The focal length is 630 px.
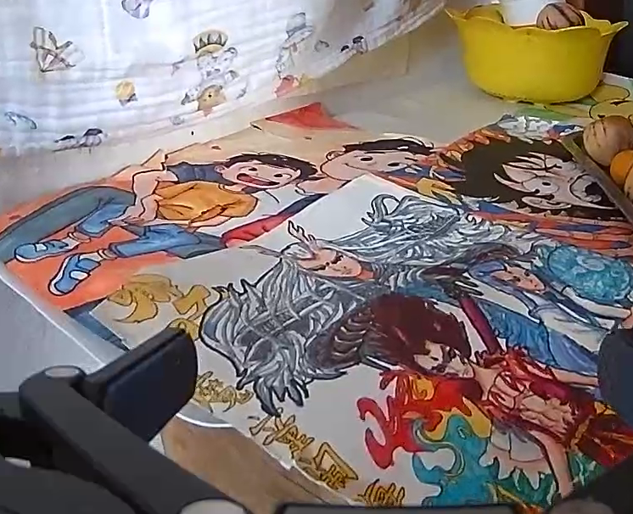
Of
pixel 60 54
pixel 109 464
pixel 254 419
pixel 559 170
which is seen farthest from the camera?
pixel 559 170

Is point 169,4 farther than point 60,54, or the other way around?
point 169,4

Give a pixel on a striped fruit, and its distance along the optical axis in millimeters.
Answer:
(560,15), 587 millimeters

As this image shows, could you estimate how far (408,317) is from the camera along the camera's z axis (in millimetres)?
290

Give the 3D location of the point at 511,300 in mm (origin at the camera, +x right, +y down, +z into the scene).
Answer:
(96, 23, 303)

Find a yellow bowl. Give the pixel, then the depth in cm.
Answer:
(533, 60), 62.2 cm

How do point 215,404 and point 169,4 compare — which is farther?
point 169,4

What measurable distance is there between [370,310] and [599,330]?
114 millimetres

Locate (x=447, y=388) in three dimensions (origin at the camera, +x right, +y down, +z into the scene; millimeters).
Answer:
(51, 53, 244)

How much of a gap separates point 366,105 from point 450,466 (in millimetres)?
524

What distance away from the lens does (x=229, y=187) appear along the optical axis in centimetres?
46.1

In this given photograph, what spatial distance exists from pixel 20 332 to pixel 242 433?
0.29m

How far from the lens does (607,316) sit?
30.0 cm

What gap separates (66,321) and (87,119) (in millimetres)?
164

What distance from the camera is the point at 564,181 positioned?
1.533 feet

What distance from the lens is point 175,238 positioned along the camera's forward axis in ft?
1.26

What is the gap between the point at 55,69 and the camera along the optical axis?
36.7 centimetres

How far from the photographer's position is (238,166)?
0.50 meters

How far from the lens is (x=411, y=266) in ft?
1.15
